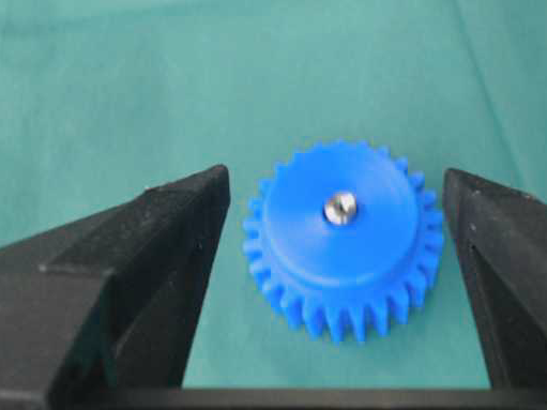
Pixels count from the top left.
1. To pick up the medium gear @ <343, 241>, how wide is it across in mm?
77 mm
